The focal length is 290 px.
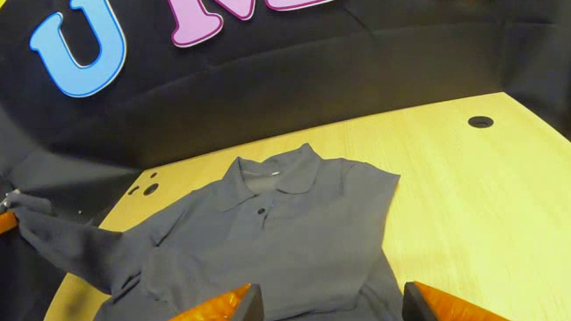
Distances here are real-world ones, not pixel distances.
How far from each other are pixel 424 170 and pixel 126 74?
68.0 cm

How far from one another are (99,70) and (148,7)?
0.708 feet

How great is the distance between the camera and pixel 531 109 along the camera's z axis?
19.94 inches

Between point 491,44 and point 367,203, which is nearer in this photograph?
point 367,203

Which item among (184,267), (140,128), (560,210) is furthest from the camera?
(140,128)

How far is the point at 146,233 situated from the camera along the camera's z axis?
0.519m

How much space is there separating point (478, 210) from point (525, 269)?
12.2cm

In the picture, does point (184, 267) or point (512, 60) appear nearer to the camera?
point (184, 267)

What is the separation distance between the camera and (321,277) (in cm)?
29.5

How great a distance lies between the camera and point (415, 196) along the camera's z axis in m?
0.380

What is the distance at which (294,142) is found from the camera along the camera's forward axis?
0.665 m

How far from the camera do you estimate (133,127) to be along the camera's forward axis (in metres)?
0.706

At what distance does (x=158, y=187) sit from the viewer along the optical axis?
2.462 ft

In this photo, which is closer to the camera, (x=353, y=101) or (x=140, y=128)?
(x=353, y=101)

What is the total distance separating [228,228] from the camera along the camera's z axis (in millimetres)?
475

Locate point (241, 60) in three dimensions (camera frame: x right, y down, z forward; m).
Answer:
(-0.097, -0.237, 0.552)

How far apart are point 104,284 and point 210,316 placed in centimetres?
47.8

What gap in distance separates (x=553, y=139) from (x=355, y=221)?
1.351 ft

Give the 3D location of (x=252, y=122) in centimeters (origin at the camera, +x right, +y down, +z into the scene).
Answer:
(-8.2, -10.7, 68.8)

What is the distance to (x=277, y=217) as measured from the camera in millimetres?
457

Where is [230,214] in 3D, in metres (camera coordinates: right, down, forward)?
(-0.103, 0.112, 0.508)

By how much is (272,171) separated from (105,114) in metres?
0.516

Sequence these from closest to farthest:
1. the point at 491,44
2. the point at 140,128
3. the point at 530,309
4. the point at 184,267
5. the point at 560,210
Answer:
1. the point at 530,309
2. the point at 560,210
3. the point at 184,267
4. the point at 491,44
5. the point at 140,128
